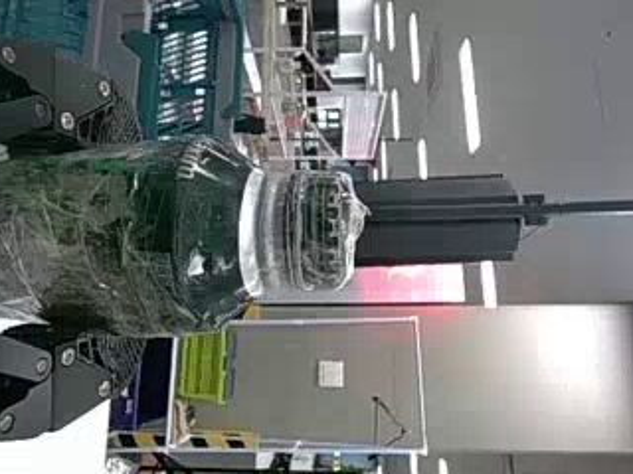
**How far is the spot at (309, 413) from where the picture was taken?
a. 6.66 meters
b. 2.15 meters
c. 1.22 meters
d. 3.78 meters**
b

**Measure how much further back the spot at (588, 299) is relative to the spot at (477, 316).
a. 0.19 meters
b. 0.85 meters
c. 0.40 meters**
c

**The spot at (283, 374): less than 3 meters from camera?
a. Yes
b. No**
a

**For this image, is the spot at (606, 22) less than 6 meters away from the camera?
a. No
b. Yes**
b

**Check whether the distance from the camera to the spot at (378, 354) is below 4 meters.
a. No
b. Yes**
b

**the depth at the spot at (260, 433)?
a. 0.45 meters
b. 2.14 meters
c. 4.65 meters
d. 0.98 meters**
b

